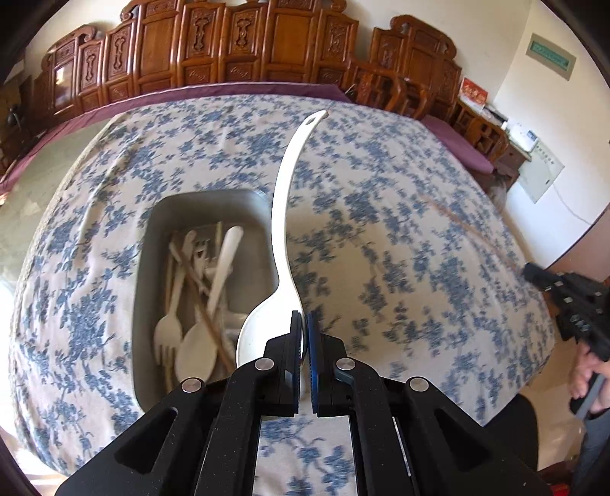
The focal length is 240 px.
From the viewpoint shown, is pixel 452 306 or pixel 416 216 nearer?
pixel 452 306

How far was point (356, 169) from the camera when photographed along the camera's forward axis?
379mm

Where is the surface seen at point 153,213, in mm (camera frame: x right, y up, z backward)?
(-149, 45, -194)

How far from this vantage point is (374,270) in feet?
0.879

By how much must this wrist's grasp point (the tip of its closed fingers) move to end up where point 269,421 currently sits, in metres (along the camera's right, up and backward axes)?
(-0.030, -0.103, -0.033)

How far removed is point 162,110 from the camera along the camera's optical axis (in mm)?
433

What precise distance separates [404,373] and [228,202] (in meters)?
0.258

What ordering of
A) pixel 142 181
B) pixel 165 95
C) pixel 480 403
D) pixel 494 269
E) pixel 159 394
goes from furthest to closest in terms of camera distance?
pixel 165 95, pixel 494 269, pixel 142 181, pixel 480 403, pixel 159 394

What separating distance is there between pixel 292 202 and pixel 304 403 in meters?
0.239

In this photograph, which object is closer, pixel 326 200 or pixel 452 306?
pixel 452 306

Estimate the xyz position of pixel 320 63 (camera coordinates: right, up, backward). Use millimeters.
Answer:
(84, 1035, -917)

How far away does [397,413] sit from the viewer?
0.062 metres

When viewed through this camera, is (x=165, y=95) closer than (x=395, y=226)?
No

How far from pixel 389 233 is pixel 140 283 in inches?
11.74

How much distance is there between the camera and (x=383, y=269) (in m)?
0.272

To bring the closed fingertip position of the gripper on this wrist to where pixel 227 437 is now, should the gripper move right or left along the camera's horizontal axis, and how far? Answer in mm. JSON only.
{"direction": "left", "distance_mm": 18}

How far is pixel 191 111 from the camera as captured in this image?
1.406 feet

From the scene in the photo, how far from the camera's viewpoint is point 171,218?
0.224 metres

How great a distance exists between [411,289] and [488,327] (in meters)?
0.150

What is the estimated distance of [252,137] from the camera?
385 millimetres

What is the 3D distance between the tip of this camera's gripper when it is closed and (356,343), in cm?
11.1

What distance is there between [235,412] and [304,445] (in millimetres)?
158

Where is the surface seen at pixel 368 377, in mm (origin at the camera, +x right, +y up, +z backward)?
(21, -38, -67)

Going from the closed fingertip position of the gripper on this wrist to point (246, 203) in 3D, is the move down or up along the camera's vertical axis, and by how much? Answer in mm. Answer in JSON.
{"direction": "up", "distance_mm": 95}

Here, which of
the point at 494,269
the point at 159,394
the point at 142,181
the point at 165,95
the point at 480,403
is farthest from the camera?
the point at 165,95

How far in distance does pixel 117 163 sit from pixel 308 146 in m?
0.357

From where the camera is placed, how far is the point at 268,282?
0.772ft
